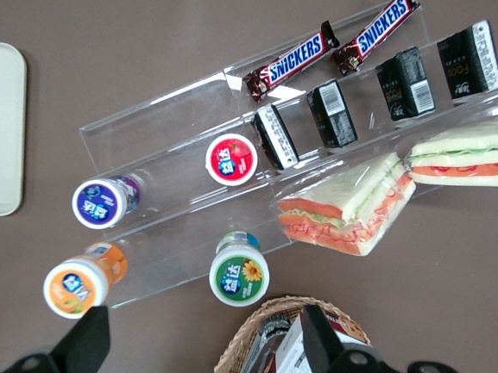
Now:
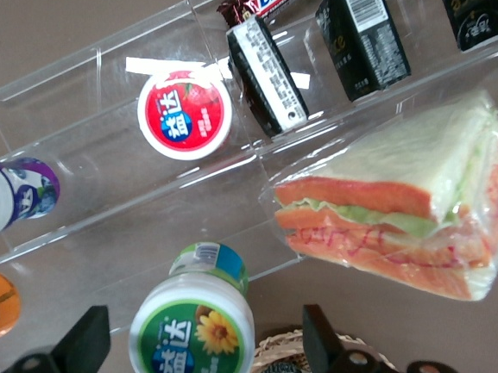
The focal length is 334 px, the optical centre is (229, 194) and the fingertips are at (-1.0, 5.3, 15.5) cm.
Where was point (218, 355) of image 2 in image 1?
[252, 281]
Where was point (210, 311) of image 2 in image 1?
[249, 260]
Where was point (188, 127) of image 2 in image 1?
[233, 168]
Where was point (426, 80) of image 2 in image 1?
[365, 144]
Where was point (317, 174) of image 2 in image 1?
[301, 197]
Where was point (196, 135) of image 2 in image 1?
[237, 172]
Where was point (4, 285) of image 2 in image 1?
[120, 253]
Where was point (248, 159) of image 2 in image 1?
[263, 184]
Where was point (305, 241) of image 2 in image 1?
[294, 231]
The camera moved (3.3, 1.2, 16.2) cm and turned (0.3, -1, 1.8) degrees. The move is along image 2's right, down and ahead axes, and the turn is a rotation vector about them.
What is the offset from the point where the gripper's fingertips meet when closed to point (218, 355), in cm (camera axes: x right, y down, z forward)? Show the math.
Match in image 1: (252, 281)
Lens distortion: small
Corrected for the turn = (252, 281) rotated by (-0.3, 1, -1.8) degrees = (261, 282)
Shift in y = 282 - 355 = -73 px
Pixels from centre = 282 - 194 = 88 px
Depth = (focal length * move down - pixels from centre * move ahead) / shift = (334 * 1.2 - 88 * 16.2) / (-73) = (400.8 - 1425.6) / (-73) = -1024.8 / (-73) = 14.0 cm
Right of the camera = (x - centre x) * depth / focal length = (218 - 229) * 14.0 / 334 = -0.5 cm
Down from the camera = (y - centre y) * depth / focal length = (355 - 194) * 14.0 / 334 = 6.7 cm
From the fingertips = (right, down, depth) - fingertips = (-0.5, 6.7, 14.0) - (-1.0, 5.3, 15.5) = (0.5, 1.4, -1.5) cm
Between the fingers? maybe
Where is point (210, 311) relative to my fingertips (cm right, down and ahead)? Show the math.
Match in image 1: (249, 260)
Lens distortion: small
Corrected for the turn = (249, 260) rotated by (-0.3, 1, -1.8) degrees = (257, 261)
Shift in y = 261 - 311 = -50 px
Pixels from centre = 261 - 194 = 67 px
Depth = (focal length * move down - pixels from centre * move ahead) / shift = (334 * 1.2 - 67 * 16.2) / (-50) = (400.8 - 1085.4) / (-50) = -684.6 / (-50) = 13.7 cm
Right of the camera = (x - centre x) * depth / focal length = (210 - 229) * 13.7 / 334 = -0.8 cm
Down from the camera = (y - centre y) * depth / focal length = (311 - 194) * 13.7 / 334 = 4.8 cm
From the fingertips = (right, down, depth) - fingertips = (-0.8, 4.8, 13.7) - (-1.0, 5.3, 15.5) = (0.2, -0.5, -1.8) cm
Between the fingers? yes
